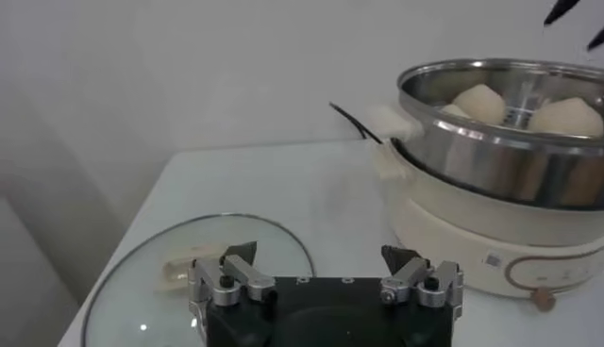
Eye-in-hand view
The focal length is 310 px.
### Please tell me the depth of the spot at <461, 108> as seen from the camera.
Its depth is about 43.8 cm.

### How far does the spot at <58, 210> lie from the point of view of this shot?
It's about 76.1 cm away.

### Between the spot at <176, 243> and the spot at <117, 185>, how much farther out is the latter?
My estimate is 28.0 cm.

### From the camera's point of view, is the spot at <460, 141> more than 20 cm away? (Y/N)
Y

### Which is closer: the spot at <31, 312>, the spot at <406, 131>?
I'd say the spot at <406, 131>.

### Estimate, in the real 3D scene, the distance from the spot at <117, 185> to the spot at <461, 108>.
roughly 74.8 cm

